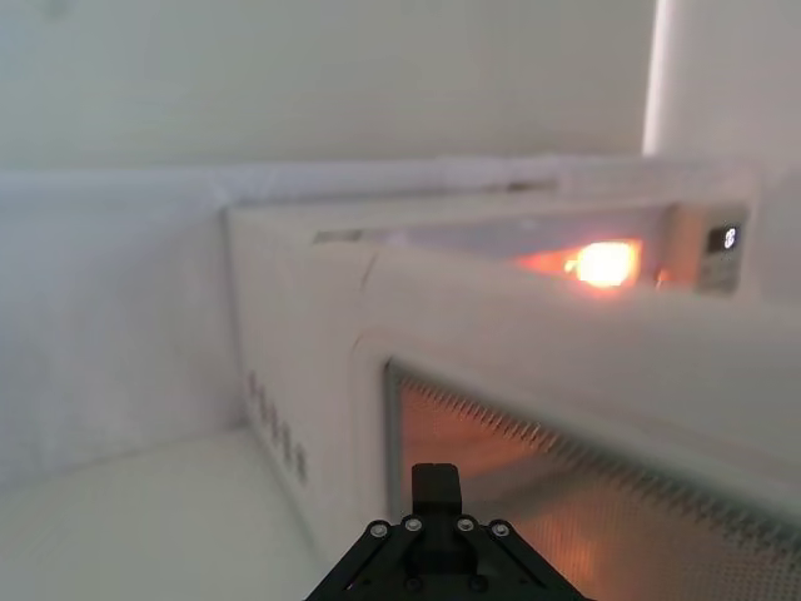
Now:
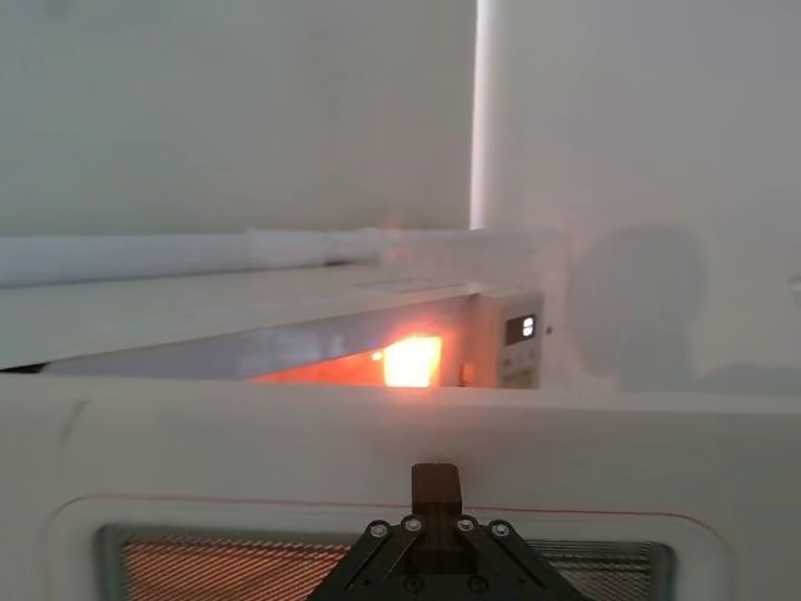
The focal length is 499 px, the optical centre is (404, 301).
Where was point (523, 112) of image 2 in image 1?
[717, 19]
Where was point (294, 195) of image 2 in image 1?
[475, 126]
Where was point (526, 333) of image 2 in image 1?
[727, 244]
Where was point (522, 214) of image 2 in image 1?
[706, 138]
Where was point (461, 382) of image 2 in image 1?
[655, 285]
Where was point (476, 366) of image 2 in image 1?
[672, 272]
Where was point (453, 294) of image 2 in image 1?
[655, 202]
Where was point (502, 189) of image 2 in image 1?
[684, 112]
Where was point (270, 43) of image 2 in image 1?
out of view
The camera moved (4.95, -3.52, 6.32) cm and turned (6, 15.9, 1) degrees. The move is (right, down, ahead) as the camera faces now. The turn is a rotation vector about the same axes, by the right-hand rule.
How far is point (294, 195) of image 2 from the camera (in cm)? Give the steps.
Match in image 1: (475, 126)
Lens distortion: small
With the camera's turn undone = (475, 126) rotated by (-6, -15.9, -1) degrees = (333, 183)
Shift in x = 333 - 294 = 39 px
Pixels from centre = 333 - 404 = -71 px
Depth = (focal length * move right - pixels from centre * move ahead) / shift = (499 * 4.95 - (-71) * 6.32) / 39 = (2470.05 - (-448.72)) / 39 = 2918.77 / 39 = 74.8 cm
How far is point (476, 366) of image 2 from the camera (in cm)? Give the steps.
Match in image 1: (672, 272)
Lens distortion: small
With the camera's turn undone = (672, 272) rotated by (-6, -15.9, -1) degrees = (513, 322)
Shift in y = 322 - 366 = -44 px
Pixels from centre = 322 - 301 = 21 px
Depth = (focal length * move down - pixels from centre * move ahead) / shift = (499 * (-3.52) - 21 * 6.32) / (-44) = (-1756.48 - 132.72) / (-44) = -1889.2 / (-44) = 42.9 cm
